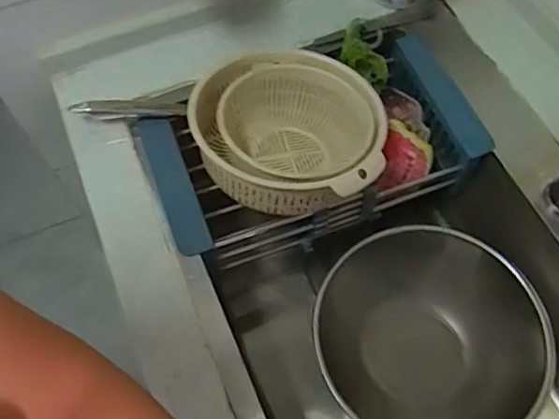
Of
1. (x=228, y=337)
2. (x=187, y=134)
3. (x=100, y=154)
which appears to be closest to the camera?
(x=228, y=337)

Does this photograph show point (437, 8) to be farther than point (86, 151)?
Yes

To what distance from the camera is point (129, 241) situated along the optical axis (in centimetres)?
61.5

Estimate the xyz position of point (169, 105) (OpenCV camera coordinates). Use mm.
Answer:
(-131, -125, 678)

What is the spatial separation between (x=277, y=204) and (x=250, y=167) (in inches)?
2.02

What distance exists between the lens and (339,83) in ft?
2.089

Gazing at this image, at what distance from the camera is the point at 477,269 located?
689mm

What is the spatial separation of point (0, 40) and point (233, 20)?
278 millimetres

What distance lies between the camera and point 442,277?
70.4 cm

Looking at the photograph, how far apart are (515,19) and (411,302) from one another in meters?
0.415

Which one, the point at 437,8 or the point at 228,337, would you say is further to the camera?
the point at 437,8

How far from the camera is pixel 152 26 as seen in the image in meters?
0.703

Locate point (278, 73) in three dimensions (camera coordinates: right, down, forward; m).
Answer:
(-0.001, -0.160, 0.666)

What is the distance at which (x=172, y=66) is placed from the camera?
0.742 m

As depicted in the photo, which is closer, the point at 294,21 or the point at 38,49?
the point at 38,49

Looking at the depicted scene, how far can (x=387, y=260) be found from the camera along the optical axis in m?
0.707

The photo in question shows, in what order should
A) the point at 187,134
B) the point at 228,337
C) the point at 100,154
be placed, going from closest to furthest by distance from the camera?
the point at 228,337 < the point at 100,154 < the point at 187,134

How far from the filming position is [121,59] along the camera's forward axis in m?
0.716

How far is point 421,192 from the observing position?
0.691m

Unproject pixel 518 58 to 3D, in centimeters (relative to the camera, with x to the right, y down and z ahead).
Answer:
(32.9, -20.8, 77.7)

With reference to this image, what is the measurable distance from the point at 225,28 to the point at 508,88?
373mm

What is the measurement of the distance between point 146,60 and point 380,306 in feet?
1.428

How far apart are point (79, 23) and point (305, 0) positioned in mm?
298
